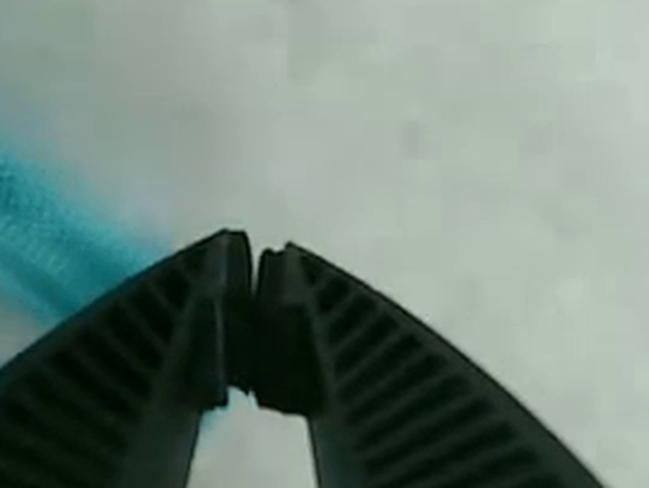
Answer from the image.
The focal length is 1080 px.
camera-to-spot at (27,119) distance:
13.2 cm
the spot at (423,242) range from camera:
14.0 cm
estimated depth of the spot at (109,433):
9.8 cm
the spot at (47,10) observed depth:
12.5 cm
direct distance the spot at (109,433)–the spot at (488,170):
5.9 cm
